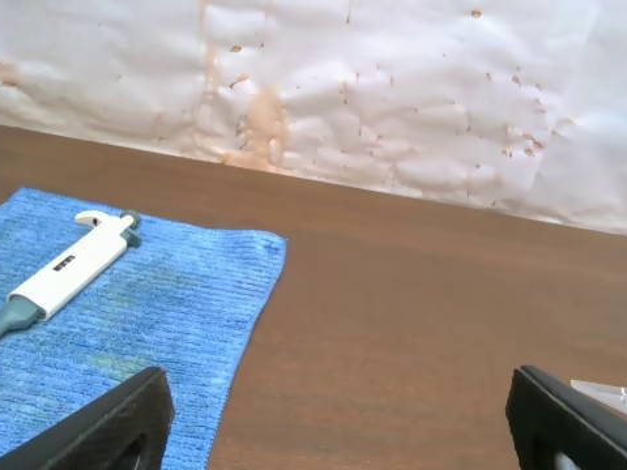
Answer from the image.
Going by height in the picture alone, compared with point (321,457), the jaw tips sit higher.
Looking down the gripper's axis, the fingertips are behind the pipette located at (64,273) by 7.7in.
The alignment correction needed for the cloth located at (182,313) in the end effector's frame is 5.1in to the left and 5.2in down.
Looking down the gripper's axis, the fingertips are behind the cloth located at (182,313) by 7.7in.
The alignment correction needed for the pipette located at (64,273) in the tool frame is 8.6in to the left and 3.8in down.
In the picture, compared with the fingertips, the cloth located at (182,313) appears higher.
